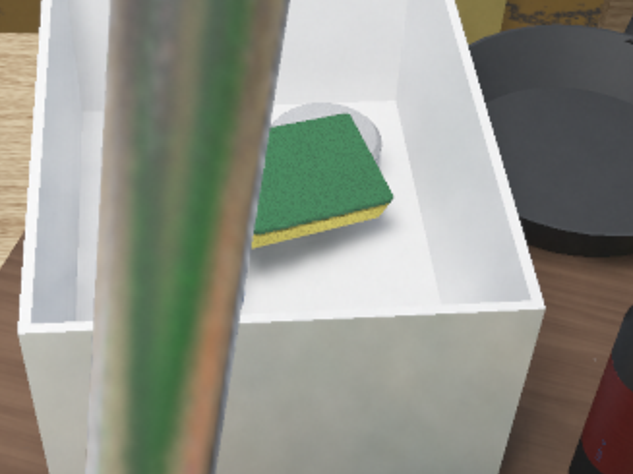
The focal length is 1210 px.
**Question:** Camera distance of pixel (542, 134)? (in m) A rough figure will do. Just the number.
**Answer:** 0.96

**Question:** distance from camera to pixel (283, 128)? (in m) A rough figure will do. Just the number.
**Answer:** 0.84

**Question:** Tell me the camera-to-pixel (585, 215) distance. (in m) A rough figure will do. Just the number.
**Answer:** 0.90

